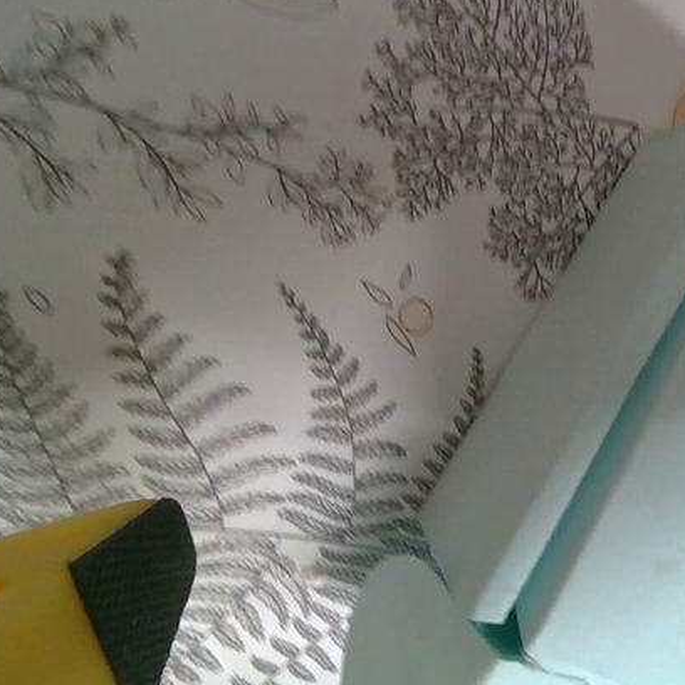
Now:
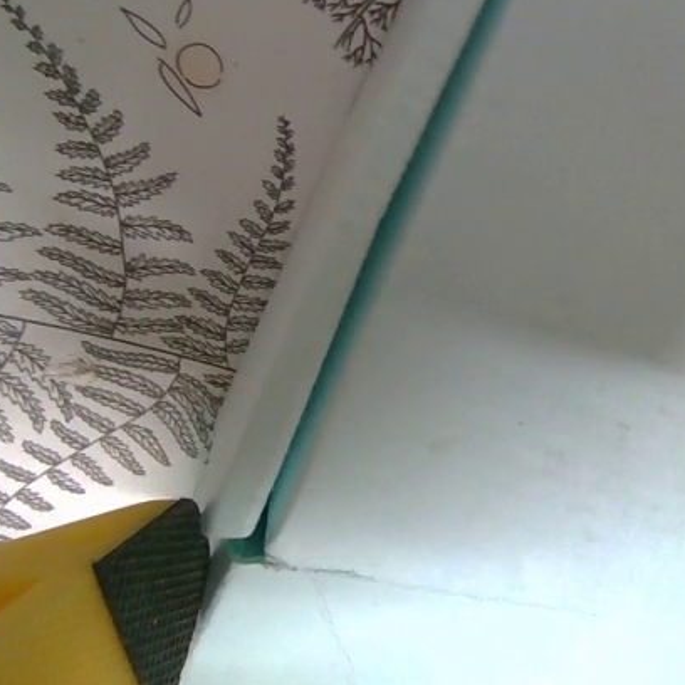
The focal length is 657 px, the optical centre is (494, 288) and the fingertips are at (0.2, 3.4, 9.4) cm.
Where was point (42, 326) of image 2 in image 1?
[292, 538]
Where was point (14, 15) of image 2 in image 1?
[287, 298]
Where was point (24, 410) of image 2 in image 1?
[274, 611]
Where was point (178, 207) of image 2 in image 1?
[397, 429]
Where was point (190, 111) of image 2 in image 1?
[408, 353]
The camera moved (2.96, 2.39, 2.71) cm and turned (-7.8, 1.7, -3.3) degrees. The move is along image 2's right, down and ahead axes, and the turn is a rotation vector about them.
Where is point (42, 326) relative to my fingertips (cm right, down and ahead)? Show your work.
Match in image 1: (292, 538)
Lens distortion: small
Corrected for the turn = (292, 538) rotated by (7.8, -1.7, 3.3) degrees = (268, 430)
Disparity in x = 268 - 42 = 226 px
Pixels from centre = 268 - 494 = -226 px
Depth = (focal length · move right - pixels from centre · move ahead) / disparity = (657 · 2.96 - (-226) · 2.71) / 226 = (1944.72 - (-612.46)) / 226 = 2557.18 / 226 = 11.3 cm
Right of the camera = (x - centre x) · depth / focal length = (42 - 494) · 11.3 / 657 = -7.8 cm
Down from the camera = (y - centre y) · depth / focal length = (326 - 288) · 11.3 / 657 = 0.7 cm
From the fingertips = (right, down, depth) - fingertips = (-7.8, 0.7, 11.3) - (0.2, 3.4, 9.4) = (-8.0, -2.7, 1.9) cm
If I closed now, would that point be between the fingertips? no
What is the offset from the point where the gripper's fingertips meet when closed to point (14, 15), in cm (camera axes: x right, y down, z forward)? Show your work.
Match in image 1: (287, 298)
Lens distortion: small
Corrected for the turn = (287, 298) rotated by (7.8, -1.7, 3.3) degrees = (266, 195)
Disparity in x = 266 - 14 = 252 px
Pixels from centre = 266 - 494 = -228 px
Depth = (focal length · move right - pixels from centre · move ahead) / disparity = (657 · 2.96 - (-228) · 2.71) / 252 = (1944.72 - (-617.88)) / 252 = 2562.6 / 252 = 10.2 cm
Right of the camera ≈ -7.6 cm
Down from the camera ≈ -4.3 cm
From the fingertips = (right, down, depth) - fingertips = (-7.6, -4.3, 10.2) - (0.2, 3.4, 9.4) = (-7.8, -7.7, 0.8) cm
If I closed now, would that point be between the fingertips? no
